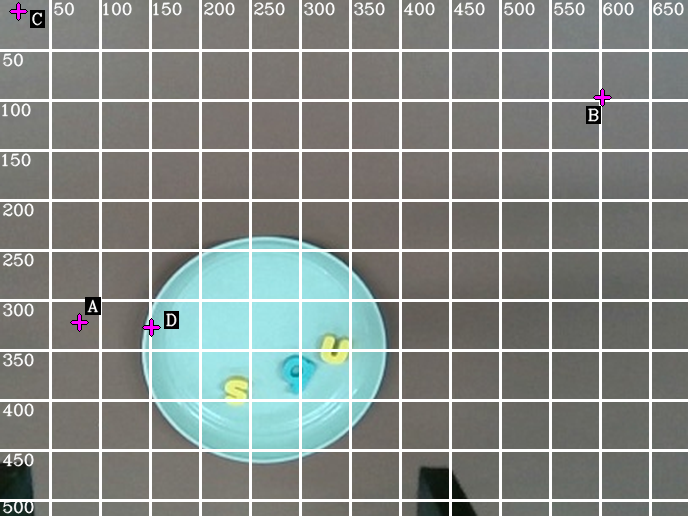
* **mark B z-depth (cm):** 53
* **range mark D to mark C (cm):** 26
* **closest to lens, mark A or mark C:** mark C
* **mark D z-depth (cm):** 51
